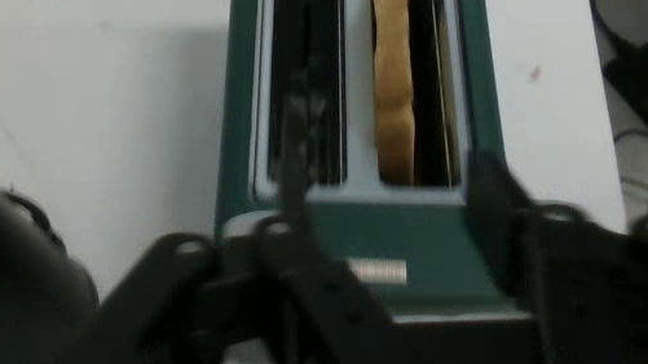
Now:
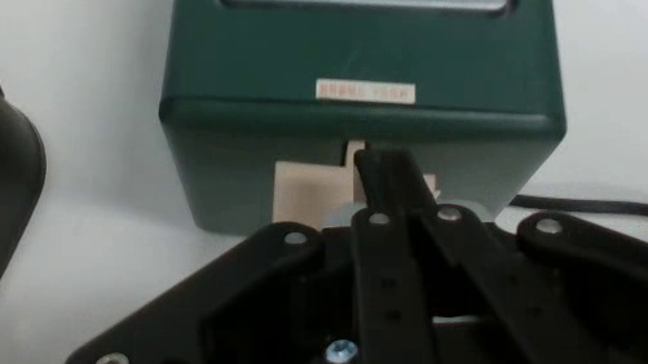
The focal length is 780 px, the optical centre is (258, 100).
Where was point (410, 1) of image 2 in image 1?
[401, 196]
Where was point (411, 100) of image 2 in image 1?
[404, 273]
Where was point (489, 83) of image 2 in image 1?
[463, 262]
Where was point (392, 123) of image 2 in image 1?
[391, 296]
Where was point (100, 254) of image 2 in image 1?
out of view
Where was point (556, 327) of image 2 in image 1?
on the gripper
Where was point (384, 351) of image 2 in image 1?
on the gripper
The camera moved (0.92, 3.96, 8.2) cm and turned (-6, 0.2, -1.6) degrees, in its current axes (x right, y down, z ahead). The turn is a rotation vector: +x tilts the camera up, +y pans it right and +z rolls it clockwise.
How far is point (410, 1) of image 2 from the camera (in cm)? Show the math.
Same point in image 1: (401, 196)
Lens distortion: small
Corrected for the turn = (401, 196) rotated by (6, -0.2, 1.6) degrees = (396, 118)
Parallax in y = 118 - 1 = 117 px
Pixels from centre = 118 - 100 = 18 px
Depth = (focal length × move down - pixels from centre × move ahead) / parallax = (780 × 3.96 - 18 × 8.2) / 117 = (3088.8 - 147.6) / 117 = 2941.2 / 117 = 25.1 cm
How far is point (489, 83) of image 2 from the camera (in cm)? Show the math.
Same point in image 1: (463, 262)
Lens distortion: small
Corrected for the turn = (463, 262) rotated by (6, -0.2, 1.6) degrees = (453, 184)
Parallax in y = 184 - 83 = 101 px
Pixels from centre = 184 - 100 = 84 px
Depth = (focal length × move down - pixels from centre × move ahead) / parallax = (780 × 3.96 - 84 × 8.2) / 101 = (3088.8 - 688.8) / 101 = 2400 / 101 = 23.8 cm
